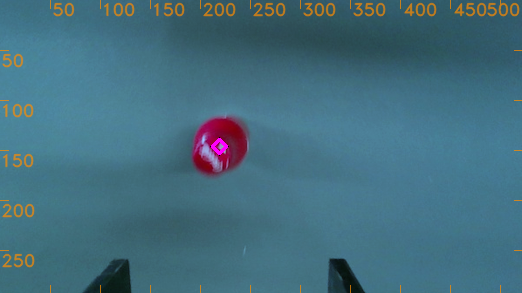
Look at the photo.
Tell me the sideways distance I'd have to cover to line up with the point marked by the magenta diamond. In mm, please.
left: 13 mm
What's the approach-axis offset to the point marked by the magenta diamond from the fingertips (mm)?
roughly 126 mm
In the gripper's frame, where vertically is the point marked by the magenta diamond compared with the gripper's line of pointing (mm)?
up: 40 mm
